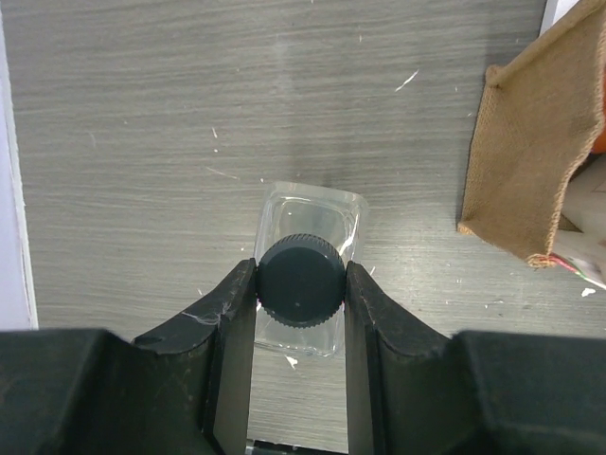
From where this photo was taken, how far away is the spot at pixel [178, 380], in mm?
54 mm
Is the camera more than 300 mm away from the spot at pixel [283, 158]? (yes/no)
Yes
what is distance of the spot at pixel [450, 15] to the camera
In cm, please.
30.9 cm
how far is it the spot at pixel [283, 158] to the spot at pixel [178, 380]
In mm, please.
316 mm
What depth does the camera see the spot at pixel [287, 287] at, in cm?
13.2 cm
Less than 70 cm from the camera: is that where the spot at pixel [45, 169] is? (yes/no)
Yes
